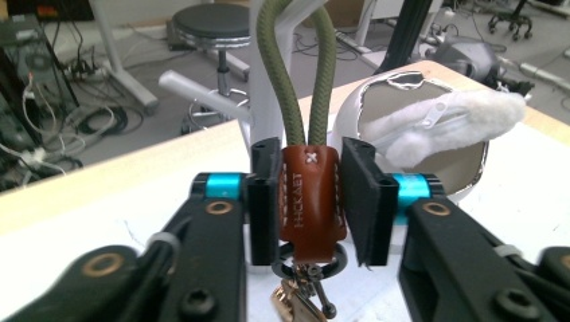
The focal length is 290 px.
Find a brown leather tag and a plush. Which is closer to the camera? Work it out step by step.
Brown leather tag: at (311, 213), depth ≈ 9.7 cm
Plush: at (448, 122), depth ≈ 19.1 cm
Compare the depths: 9.7 < 19.1
Closer to the camera: brown leather tag
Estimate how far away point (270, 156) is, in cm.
9.2
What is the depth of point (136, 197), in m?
0.281
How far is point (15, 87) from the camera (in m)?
1.121
